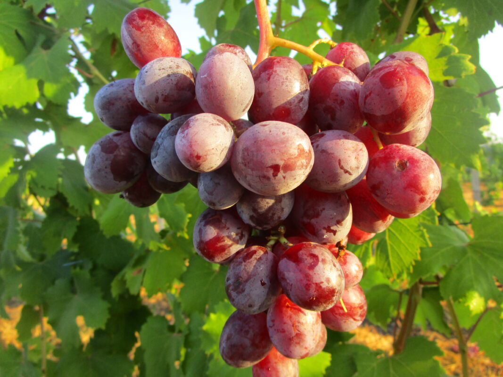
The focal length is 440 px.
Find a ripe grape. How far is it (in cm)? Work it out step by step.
Location: (272, 158)
Edge pixels: (233, 168), (311, 147)
Size in the image = sqrt((311 - 233)^2 + (168 - 147)^2) = 81 px
Actual size ≈ 2.8 cm
Distance from the camera = focal length * actual size / size in the image = 440 * 2.8 / 81 = 15.2 cm
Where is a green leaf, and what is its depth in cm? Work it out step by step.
Location: (454, 127)
Edge pixels: (452, 88), (457, 166)
Size in the image = sqrt((457 - 452)^2 + (166 - 88)^2) = 78 px
Actual size ≈ 4.9 cm
Distance from the camera = focal length * actual size / size in the image = 440 * 4.9 / 78 = 27.6 cm
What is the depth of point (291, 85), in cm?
16.9
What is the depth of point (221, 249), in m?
0.176
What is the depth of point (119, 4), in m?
0.332
